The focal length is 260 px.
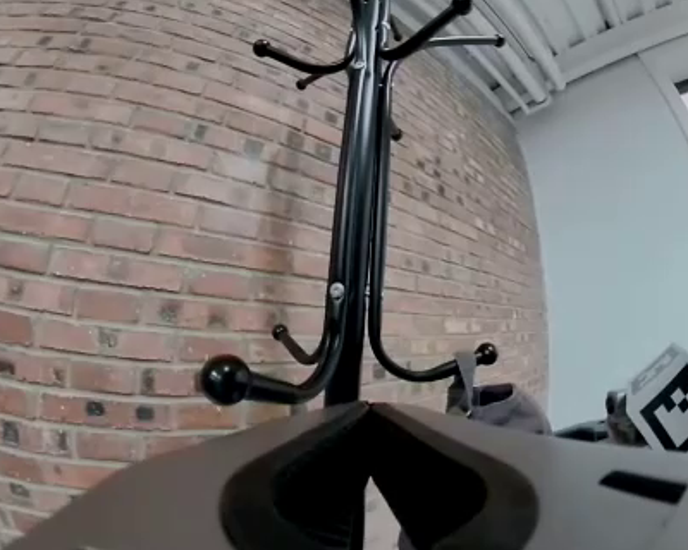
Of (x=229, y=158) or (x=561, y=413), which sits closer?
(x=229, y=158)

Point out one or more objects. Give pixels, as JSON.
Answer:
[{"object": "cap", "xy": [499, 404]}]

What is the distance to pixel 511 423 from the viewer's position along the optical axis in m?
0.183

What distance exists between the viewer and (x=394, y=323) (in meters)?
0.647

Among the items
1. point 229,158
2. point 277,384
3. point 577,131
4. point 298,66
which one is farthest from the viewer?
point 577,131

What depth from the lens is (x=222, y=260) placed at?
0.458 metres

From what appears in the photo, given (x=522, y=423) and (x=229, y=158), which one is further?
(x=229, y=158)

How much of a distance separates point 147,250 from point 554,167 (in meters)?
2.088

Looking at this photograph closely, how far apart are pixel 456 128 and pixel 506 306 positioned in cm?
84.0

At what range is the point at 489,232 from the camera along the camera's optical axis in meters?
1.007

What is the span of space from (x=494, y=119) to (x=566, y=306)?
125.7cm

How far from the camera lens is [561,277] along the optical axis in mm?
1248

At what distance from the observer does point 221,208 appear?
468mm

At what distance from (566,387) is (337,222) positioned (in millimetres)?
1695

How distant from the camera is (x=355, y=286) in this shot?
0.213 m

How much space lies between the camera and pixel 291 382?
1.596 feet

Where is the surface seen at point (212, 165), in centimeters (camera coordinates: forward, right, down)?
(46.8, -26.0, -21.3)

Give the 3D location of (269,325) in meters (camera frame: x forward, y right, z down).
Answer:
(0.483, -0.143, 0.096)
